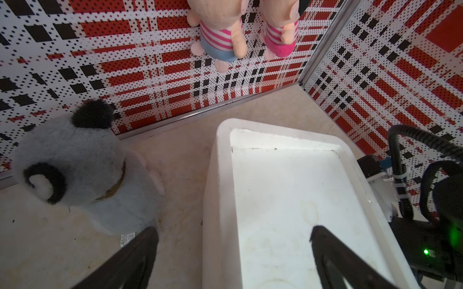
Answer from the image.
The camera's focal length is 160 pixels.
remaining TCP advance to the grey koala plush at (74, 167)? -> 9.7 cm
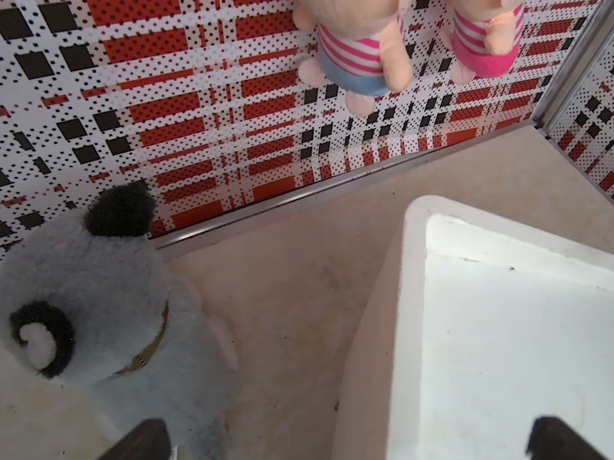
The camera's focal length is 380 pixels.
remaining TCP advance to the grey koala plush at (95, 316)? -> 13.2 cm
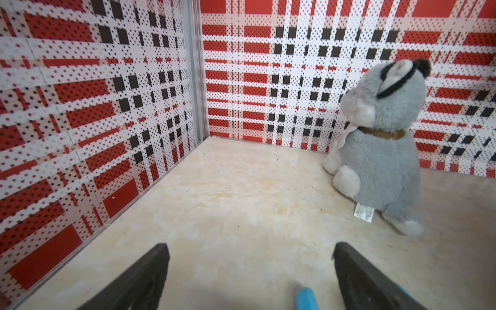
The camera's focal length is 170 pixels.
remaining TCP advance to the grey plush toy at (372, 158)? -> 19.1 cm
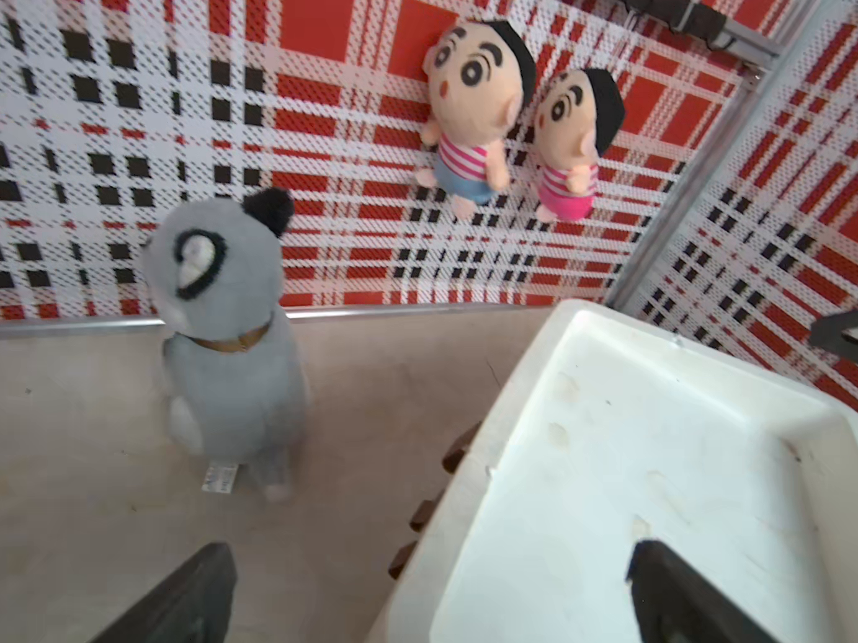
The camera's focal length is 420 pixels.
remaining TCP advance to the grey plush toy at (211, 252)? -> 22.8 cm
